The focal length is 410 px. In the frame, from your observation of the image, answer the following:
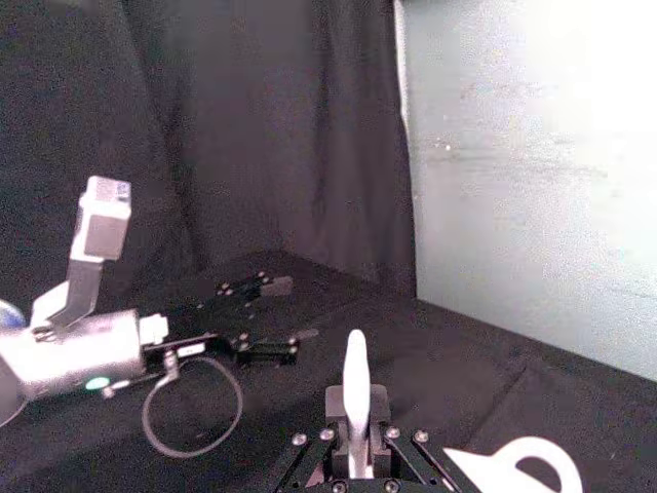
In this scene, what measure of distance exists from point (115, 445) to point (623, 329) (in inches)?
30.66

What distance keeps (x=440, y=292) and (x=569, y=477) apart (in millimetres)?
734

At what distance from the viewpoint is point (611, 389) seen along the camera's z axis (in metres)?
0.39

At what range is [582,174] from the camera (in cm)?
66.2

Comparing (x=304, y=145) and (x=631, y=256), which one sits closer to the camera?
(x=631, y=256)

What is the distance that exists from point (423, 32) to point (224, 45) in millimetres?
387

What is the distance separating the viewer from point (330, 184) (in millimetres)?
902

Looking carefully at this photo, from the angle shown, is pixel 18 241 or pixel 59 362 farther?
pixel 18 241

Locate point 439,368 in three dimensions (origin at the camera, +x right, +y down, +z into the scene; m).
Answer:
(0.128, 0.137, 0.458)

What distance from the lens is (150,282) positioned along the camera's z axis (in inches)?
30.64

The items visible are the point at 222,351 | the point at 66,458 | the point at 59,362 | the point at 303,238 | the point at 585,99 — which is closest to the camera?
the point at 59,362

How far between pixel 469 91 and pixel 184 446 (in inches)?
29.13

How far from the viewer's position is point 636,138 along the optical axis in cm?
59.5

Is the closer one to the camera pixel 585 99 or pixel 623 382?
pixel 623 382

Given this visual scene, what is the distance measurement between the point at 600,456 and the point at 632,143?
485mm

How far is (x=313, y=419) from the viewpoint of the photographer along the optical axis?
40.8 cm

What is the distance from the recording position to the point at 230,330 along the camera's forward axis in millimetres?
358

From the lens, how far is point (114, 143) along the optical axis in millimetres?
683

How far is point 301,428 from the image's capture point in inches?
15.67

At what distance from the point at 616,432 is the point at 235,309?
0.35m

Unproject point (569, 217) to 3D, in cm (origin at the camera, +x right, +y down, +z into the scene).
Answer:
(42.1, -5.3, 69.9)

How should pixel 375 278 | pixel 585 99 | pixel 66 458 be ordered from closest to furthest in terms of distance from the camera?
pixel 66 458 → pixel 585 99 → pixel 375 278

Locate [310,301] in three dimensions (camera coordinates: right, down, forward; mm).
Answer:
(-27, 87, 651)
